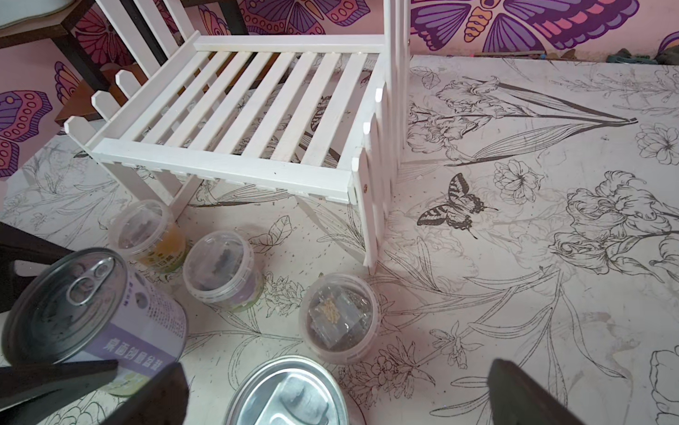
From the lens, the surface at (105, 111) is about 328 mm away.
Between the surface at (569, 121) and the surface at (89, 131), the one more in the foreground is the surface at (89, 131).
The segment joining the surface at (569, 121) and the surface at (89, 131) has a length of 575 mm.
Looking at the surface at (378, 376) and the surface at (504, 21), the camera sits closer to the surface at (378, 376).
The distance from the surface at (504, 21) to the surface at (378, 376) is 539 mm.
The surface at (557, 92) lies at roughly 452 mm from the camera.
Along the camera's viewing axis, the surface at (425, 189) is 399 mm out.
